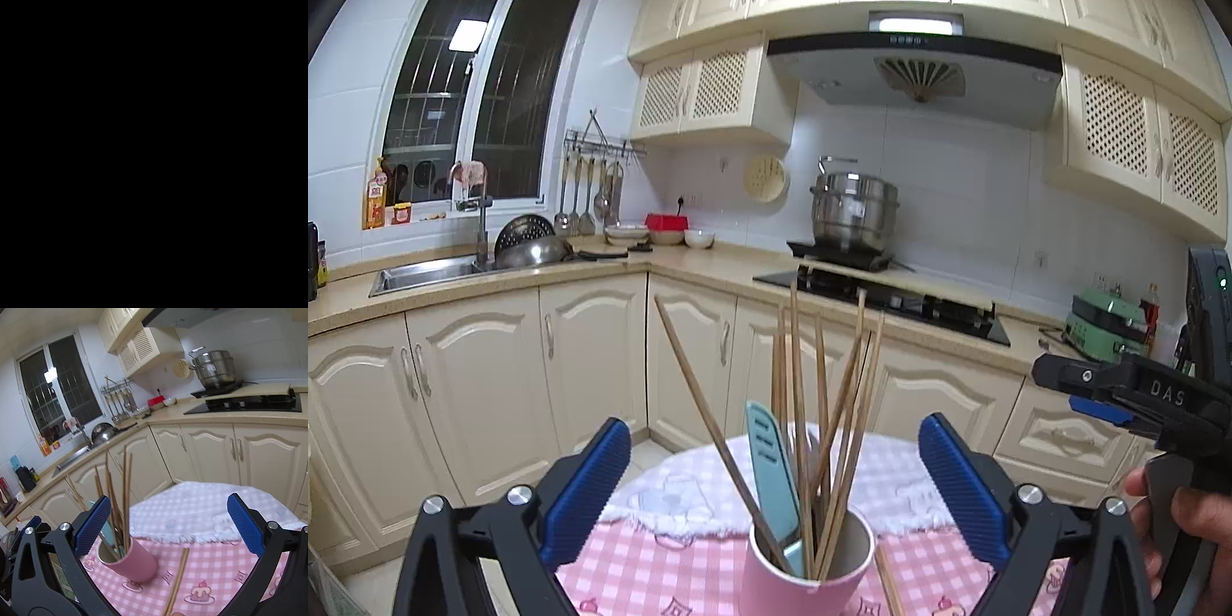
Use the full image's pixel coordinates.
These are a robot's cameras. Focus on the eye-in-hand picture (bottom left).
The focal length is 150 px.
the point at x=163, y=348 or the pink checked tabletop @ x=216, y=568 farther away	The point at x=163, y=348.
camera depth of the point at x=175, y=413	112.6 cm.
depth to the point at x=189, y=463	114.9 cm.
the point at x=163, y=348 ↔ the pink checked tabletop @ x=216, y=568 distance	145.4 cm.
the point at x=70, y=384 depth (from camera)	137.7 cm.
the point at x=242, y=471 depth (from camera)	74.4 cm.
